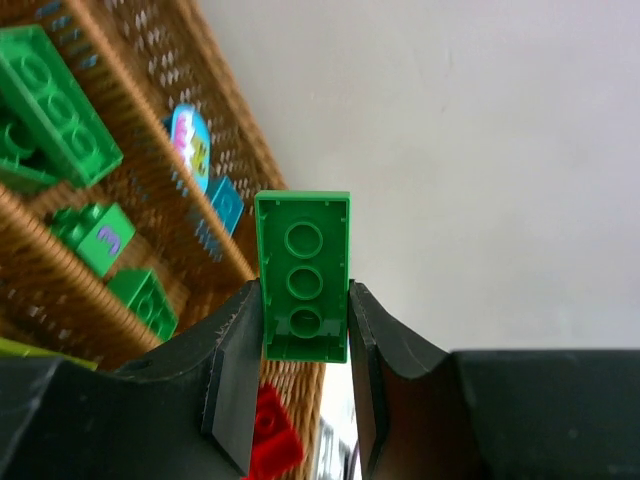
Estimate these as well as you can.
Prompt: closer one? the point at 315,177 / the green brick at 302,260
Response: The green brick at 302,260

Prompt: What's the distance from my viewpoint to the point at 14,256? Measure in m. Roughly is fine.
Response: Approx. 0.14 metres

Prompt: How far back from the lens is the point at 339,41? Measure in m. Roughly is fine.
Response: Approx. 0.35 metres

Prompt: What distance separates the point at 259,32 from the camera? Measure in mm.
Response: Approx. 351 millimetres

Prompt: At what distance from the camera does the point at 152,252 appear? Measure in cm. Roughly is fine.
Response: Approx. 25 centimetres

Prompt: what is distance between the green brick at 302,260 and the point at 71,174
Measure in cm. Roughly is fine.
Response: Approx. 11 centimetres

